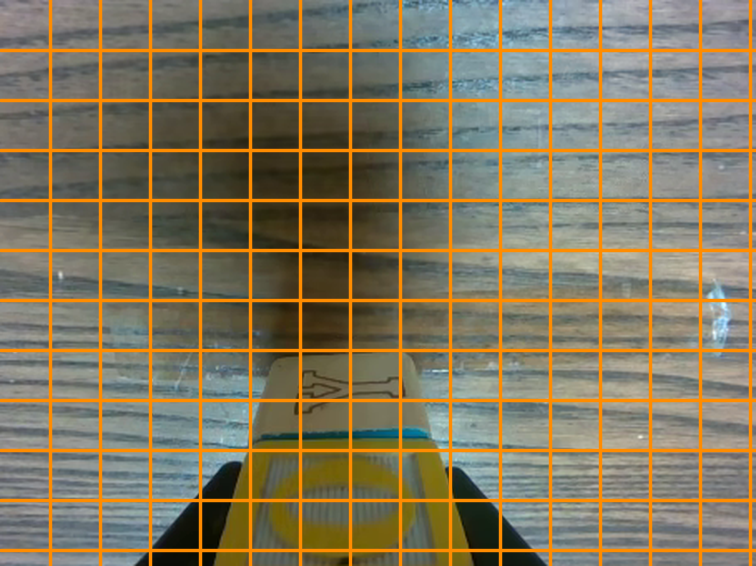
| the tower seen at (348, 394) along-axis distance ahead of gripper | 0.012 m |
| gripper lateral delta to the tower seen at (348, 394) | left by 0.002 m |
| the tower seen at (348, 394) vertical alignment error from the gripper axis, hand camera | up by 0.013 m |
